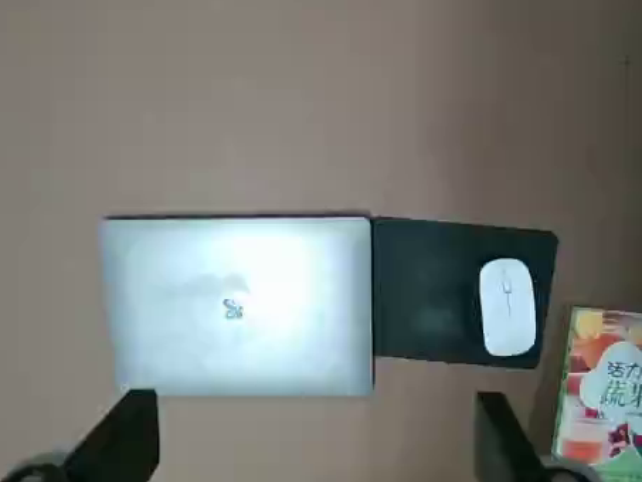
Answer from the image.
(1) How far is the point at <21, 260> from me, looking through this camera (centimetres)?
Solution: 64.8 cm
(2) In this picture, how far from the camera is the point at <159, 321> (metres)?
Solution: 0.640 m
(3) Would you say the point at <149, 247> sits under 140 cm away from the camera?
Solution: Yes
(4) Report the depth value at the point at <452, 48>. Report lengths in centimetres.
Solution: 55.6 cm
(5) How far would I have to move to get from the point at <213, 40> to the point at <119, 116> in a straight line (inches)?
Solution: 5.2 in
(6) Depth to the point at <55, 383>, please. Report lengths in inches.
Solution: 26.8 in
